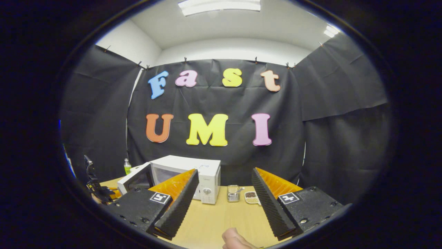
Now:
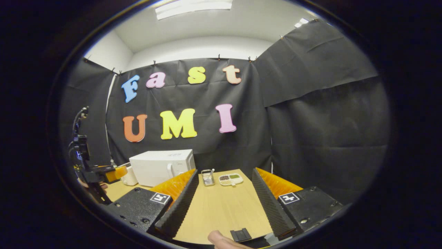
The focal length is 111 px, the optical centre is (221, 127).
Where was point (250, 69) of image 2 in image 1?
[288, 76]
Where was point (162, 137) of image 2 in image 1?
[188, 141]
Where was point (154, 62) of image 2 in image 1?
[185, 59]
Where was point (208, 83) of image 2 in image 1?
[244, 87]
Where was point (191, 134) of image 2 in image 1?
[221, 143]
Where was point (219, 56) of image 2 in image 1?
[256, 59]
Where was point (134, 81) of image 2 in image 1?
[163, 77]
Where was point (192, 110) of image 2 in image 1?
[225, 116]
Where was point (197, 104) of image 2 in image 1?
[230, 110]
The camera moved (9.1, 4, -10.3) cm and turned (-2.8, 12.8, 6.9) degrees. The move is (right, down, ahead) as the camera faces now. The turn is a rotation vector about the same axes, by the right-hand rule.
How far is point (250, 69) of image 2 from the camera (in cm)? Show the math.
In image 1: (288, 76)
Lens distortion: too large to triangulate
Depth ≈ 109.5 cm
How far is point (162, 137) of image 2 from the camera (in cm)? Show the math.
In image 1: (188, 141)
Lens distortion: too large to triangulate
Depth ≈ 94.0 cm
